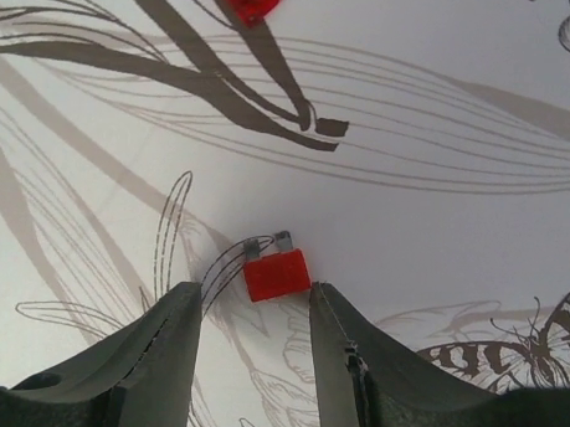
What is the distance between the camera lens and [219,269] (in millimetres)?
149

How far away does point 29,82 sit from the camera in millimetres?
134

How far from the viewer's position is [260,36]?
5.27 inches

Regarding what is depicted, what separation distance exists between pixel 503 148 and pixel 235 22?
0.08 meters

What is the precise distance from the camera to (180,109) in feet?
0.45

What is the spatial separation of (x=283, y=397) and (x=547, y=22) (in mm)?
135

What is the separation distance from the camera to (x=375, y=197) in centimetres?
14.6

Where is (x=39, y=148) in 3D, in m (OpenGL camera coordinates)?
(-0.072, 0.019, -0.139)

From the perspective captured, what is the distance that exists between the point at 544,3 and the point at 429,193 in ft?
0.19

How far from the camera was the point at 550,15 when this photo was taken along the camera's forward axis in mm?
135

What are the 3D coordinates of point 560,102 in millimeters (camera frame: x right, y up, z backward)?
(77, 31, -141)

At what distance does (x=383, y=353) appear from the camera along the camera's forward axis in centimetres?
9.1

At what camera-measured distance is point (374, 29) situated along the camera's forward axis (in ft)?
0.44

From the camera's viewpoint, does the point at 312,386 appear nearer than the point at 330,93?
No

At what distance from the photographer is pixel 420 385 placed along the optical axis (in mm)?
73

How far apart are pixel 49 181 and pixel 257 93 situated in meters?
0.07

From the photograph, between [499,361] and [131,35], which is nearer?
[131,35]

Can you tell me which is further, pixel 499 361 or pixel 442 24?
pixel 499 361

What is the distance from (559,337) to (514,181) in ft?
0.18

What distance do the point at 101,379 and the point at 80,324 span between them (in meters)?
0.09

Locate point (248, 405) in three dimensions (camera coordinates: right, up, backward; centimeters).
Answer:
(-1.2, -6.5, -16.1)
